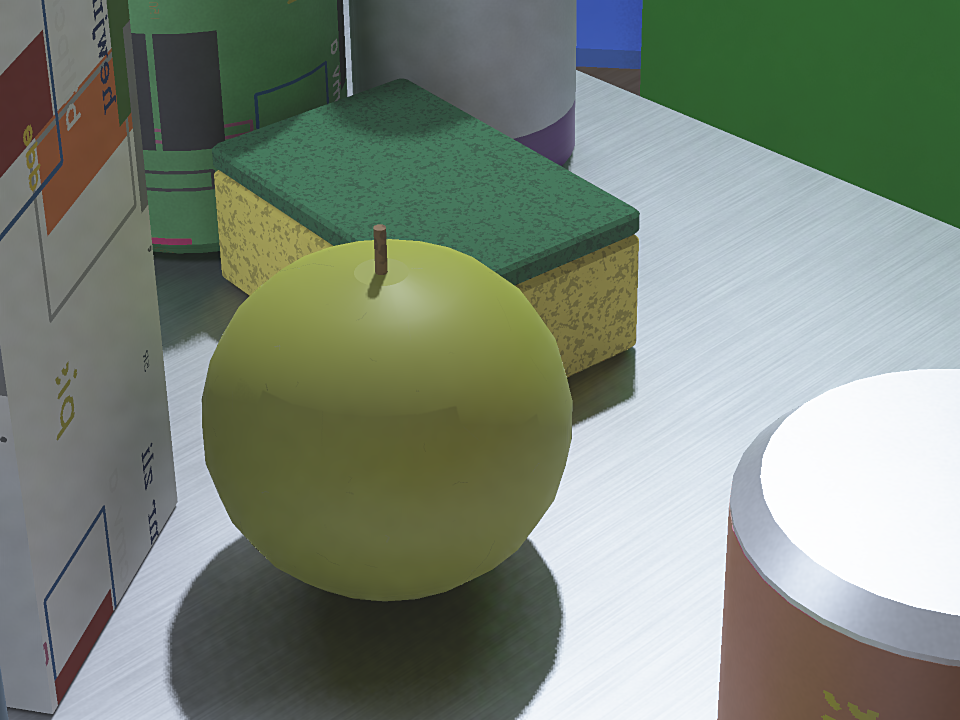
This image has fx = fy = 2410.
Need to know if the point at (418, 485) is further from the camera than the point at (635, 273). No.
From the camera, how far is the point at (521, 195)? 57.0cm.
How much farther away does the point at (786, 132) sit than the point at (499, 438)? 67.4cm.
